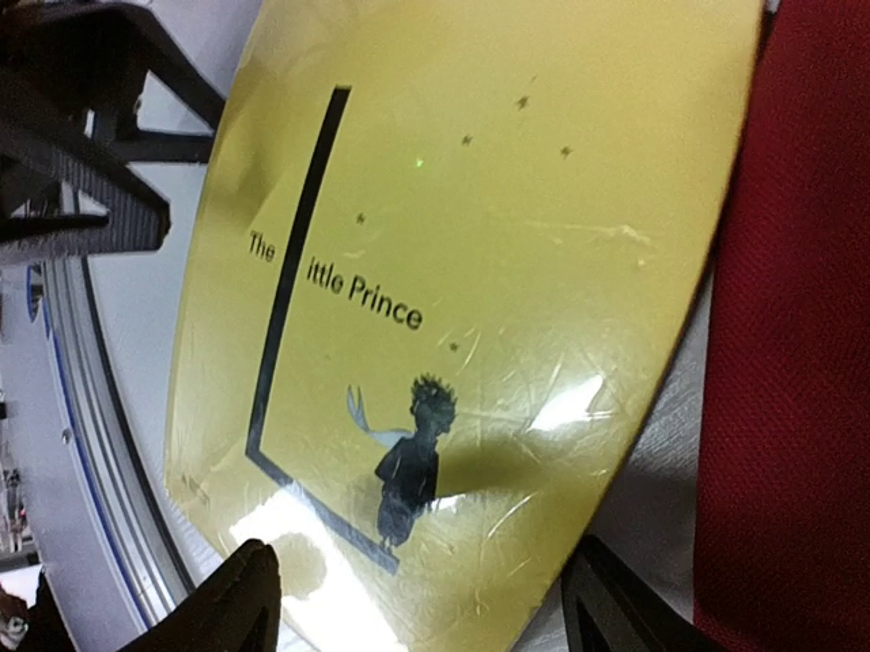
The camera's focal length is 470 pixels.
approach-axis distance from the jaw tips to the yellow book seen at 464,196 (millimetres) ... 31
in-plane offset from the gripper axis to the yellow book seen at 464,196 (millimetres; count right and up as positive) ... [6, 71]
